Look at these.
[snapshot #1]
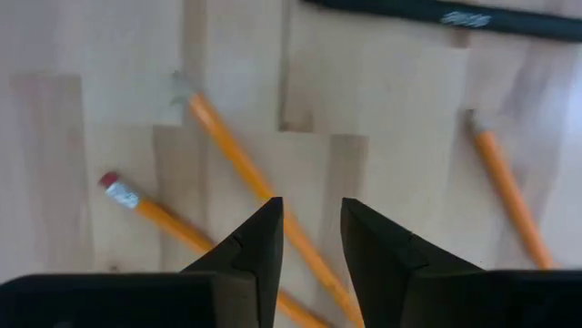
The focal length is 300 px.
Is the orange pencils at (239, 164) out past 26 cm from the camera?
nope
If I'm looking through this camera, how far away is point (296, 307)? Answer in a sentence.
Point (296, 307) sits 15.7 cm from the camera.
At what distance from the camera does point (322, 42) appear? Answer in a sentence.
The distance from the camera to point (322, 42) comes out to 13.3 cm.
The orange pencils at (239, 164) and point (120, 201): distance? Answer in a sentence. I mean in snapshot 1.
The orange pencils at (239, 164) and point (120, 201) are 5.7 cm apart.
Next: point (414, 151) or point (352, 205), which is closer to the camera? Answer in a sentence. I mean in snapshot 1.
Of point (414, 151) and point (352, 205), the lower depth value goes to point (352, 205).
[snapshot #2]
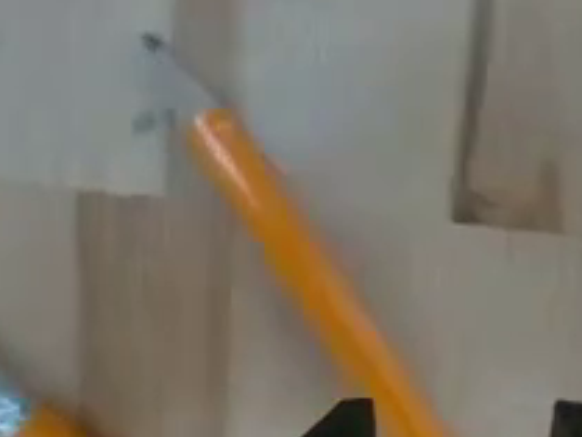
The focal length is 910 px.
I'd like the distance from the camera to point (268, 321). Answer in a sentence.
Judging by eye, point (268, 321) is 14.2 cm from the camera.
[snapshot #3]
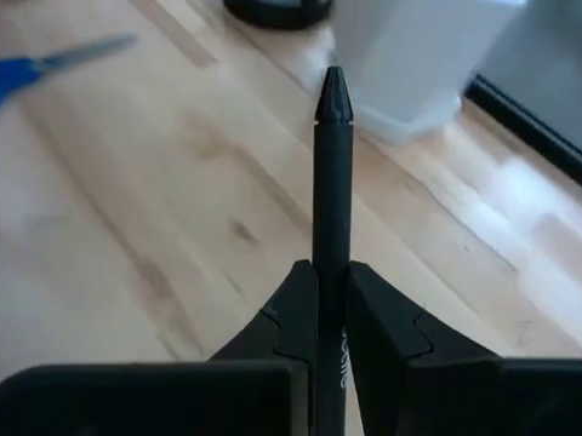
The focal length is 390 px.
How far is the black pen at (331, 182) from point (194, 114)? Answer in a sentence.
The segment joining the black pen at (331, 182) and point (194, 114) has a length of 27.1 cm.
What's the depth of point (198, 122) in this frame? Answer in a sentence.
From the lens, point (198, 122) is about 33.3 cm away.
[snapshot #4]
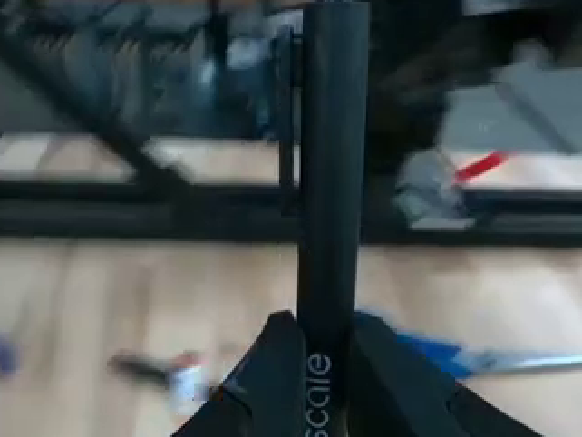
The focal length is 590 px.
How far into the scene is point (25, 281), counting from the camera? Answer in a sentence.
The camera is separated from point (25, 281) by 41.8 cm.
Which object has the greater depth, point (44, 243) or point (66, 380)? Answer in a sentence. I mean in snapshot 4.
Comparing point (44, 243) with point (66, 380), the object at greater depth is point (44, 243).
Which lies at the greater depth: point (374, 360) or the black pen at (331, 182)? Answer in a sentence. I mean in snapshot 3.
Comparing point (374, 360) with the black pen at (331, 182), the object at greater depth is the black pen at (331, 182).
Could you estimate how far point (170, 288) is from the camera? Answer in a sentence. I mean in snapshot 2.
The depth of point (170, 288) is 14.3 cm.
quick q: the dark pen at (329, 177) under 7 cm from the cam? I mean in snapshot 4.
nope
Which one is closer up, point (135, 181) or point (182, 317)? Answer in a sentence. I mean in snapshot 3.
Depth-wise, of point (135, 181) and point (182, 317), the nearer is point (182, 317).
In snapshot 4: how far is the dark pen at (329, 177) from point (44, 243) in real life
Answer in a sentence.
distance from point (44, 243) to the dark pen at (329, 177) is roughly 41.6 cm
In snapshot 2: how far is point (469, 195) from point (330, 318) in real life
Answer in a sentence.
The distance separating point (330, 318) and point (469, 195) is roughly 2.8 cm.
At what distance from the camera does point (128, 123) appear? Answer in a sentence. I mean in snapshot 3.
In camera coordinates, point (128, 123) has a depth of 32.3 cm.
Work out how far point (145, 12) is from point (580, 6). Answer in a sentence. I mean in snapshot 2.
A string stretched from point (145, 12) to point (580, 6) would measure 6.4 cm.
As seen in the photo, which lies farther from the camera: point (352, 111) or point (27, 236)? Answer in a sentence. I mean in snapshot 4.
Comparing point (27, 236) and point (352, 111), the more distant object is point (27, 236).
